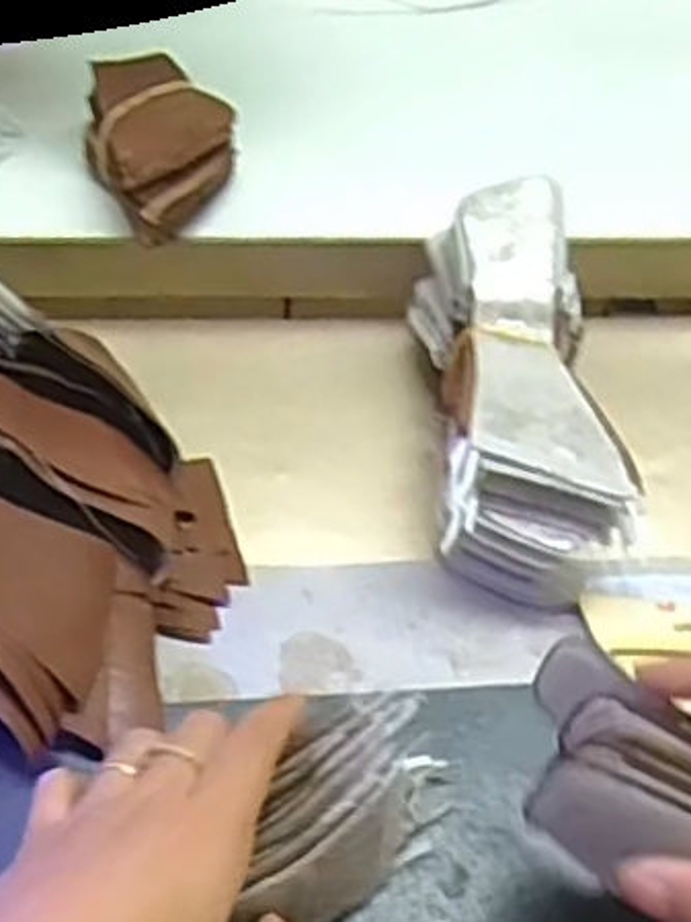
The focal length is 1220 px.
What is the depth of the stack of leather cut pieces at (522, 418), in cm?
51.0
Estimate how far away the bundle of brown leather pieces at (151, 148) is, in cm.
59.0
